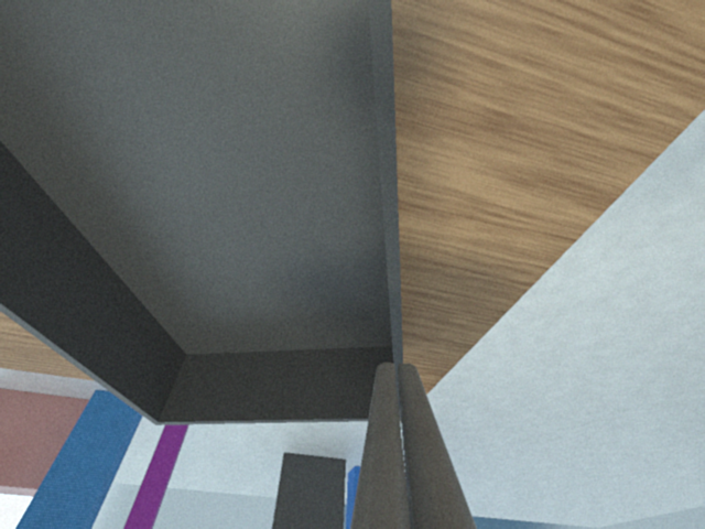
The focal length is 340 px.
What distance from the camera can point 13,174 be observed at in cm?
16.7

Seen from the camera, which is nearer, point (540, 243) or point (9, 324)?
point (540, 243)

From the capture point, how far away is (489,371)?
1.654 metres

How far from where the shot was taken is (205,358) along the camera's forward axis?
0.292 metres

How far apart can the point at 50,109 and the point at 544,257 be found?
26.6cm

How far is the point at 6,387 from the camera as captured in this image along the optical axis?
1.929m

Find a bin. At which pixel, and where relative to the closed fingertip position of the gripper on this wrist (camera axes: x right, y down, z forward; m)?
(205, 201), offset (-0.092, -0.066, 0.079)

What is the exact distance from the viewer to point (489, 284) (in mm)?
228

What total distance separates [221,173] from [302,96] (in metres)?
0.058

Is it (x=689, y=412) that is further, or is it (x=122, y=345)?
(x=689, y=412)

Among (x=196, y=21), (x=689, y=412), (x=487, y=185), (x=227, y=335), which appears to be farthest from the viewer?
(x=689, y=412)

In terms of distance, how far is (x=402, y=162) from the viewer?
0.552 ft

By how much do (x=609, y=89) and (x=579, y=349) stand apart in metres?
1.678

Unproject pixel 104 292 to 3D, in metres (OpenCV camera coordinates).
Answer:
(-0.156, 0.018, 0.216)

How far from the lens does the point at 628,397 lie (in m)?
1.800

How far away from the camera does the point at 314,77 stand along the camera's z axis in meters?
0.140

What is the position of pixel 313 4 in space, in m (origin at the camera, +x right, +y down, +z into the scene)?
(-0.014, -0.093, 0.123)

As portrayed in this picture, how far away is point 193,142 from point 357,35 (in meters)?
0.088
